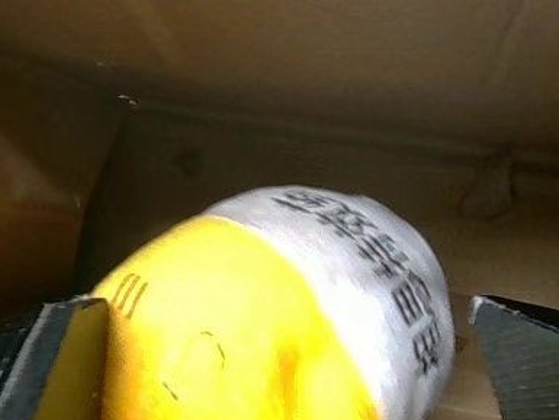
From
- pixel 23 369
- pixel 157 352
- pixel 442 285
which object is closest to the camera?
pixel 23 369

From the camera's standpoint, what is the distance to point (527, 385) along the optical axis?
3.35 inches

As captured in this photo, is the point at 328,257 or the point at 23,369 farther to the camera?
the point at 328,257

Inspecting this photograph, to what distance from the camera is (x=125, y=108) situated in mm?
169

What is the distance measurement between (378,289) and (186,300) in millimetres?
36

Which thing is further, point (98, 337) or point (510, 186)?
point (510, 186)

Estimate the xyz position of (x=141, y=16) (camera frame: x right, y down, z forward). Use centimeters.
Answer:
(-2.7, -3.8, 11.4)

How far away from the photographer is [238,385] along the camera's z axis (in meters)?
0.086

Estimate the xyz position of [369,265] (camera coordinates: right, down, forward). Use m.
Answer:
(0.017, 0.011, 0.110)

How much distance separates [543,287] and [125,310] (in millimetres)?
107

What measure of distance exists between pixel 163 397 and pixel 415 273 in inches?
2.26

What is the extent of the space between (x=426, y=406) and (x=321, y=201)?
0.148ft

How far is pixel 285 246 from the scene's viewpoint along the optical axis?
0.341 feet

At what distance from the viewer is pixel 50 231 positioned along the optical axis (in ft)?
0.472

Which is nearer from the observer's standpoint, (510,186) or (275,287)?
(275,287)

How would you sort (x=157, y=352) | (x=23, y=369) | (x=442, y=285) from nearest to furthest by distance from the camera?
(x=23, y=369), (x=157, y=352), (x=442, y=285)

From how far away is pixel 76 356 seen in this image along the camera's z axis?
73mm

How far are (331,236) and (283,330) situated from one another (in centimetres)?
2.4

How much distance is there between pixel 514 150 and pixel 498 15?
0.224 ft

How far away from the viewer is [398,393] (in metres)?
0.100

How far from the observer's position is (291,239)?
10.6 cm

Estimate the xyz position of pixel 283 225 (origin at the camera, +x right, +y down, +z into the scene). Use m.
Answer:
(0.001, 0.003, 0.109)

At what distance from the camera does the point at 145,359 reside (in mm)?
88
